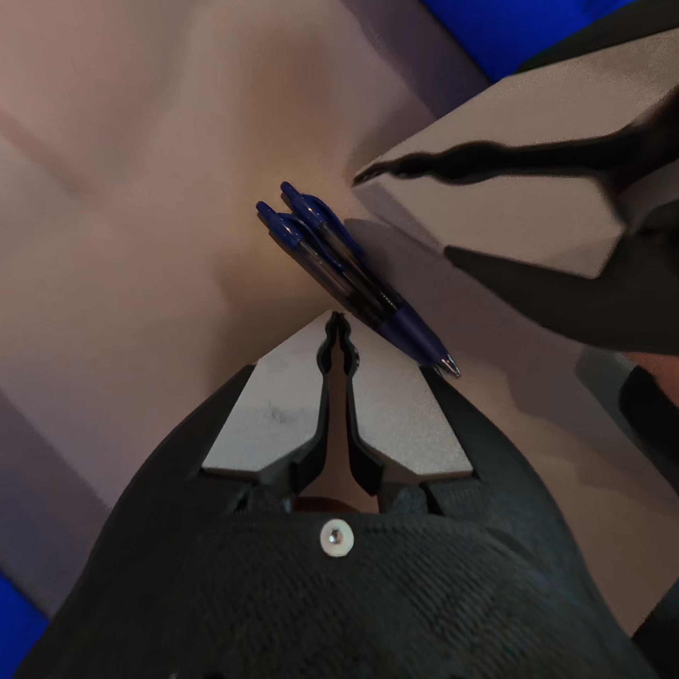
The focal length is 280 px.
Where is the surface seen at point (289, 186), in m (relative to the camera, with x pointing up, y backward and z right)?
(0.079, -0.147, -0.026)

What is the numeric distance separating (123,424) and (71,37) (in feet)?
0.617

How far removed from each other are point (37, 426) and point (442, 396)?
185 millimetres

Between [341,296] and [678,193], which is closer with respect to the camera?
[678,193]

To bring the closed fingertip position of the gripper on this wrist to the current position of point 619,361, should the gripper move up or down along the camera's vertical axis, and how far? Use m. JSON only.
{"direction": "down", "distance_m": 0.029}

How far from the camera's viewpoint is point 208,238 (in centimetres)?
14.8

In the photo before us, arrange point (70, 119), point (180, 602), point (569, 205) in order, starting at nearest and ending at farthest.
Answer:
1. point (180, 602)
2. point (569, 205)
3. point (70, 119)

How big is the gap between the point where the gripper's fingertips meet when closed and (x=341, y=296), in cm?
1.2

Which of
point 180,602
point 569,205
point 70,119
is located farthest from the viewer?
point 70,119

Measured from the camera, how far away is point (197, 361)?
0.148 meters

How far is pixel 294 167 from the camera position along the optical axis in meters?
0.155

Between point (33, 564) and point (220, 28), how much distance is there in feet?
0.926

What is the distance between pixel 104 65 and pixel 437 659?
239 mm

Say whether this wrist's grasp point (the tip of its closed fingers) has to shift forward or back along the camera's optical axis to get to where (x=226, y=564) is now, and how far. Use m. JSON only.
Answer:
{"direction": "back", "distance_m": 0.106}

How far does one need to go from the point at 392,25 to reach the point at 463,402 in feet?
0.695

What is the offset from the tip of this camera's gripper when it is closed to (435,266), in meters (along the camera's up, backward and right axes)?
(0.029, -0.017, 0.057)

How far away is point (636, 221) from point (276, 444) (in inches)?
4.58

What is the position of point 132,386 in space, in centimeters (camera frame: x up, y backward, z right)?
(-2.4, -14.4, -10.4)

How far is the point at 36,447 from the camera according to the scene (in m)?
0.137

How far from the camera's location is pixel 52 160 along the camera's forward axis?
136mm

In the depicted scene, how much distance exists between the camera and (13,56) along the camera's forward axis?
0.132 m

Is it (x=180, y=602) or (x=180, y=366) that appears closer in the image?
(x=180, y=602)

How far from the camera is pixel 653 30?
70mm

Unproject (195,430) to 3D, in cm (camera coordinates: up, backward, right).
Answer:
(-2.3, -7.3, -3.7)

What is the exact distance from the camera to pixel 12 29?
132 mm

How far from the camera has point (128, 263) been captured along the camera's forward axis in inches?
5.60

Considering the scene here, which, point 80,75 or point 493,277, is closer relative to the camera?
point 493,277
